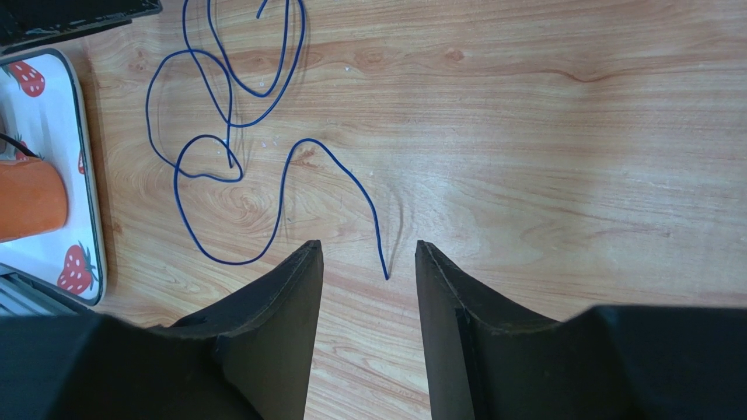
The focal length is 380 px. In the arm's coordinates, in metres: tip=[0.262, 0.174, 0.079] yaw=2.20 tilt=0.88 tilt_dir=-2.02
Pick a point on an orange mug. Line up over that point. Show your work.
Orange mug: pixel (32, 187)
Going straight down, the gripper lands at: (430, 224)
Offset right in the picture ≈ -0.432 m
Offset up in the picture ≈ 0.009 m
Picture right, in the arm's axes = (cos(yaw), sin(yaw)) = (cos(2.20), sin(2.20)) = (-0.589, 0.808)
Picture up, in the arm's axes = (-sin(yaw), cos(yaw)) = (-0.808, -0.589)
Move = offset right × picture right + offset up × picture up = -0.432 × (-0.589, 0.808) + 0.009 × (-0.808, -0.589) = (0.247, -0.354) m
Target = tip + move = (0.262, 0.174) + (0.247, -0.354) = (0.509, -0.180) m
Distance to move = √(0.247² + (-0.354)²) = 0.432 m
Already lined up (within 0.02 m)? 0.432 ≥ 0.02, so no
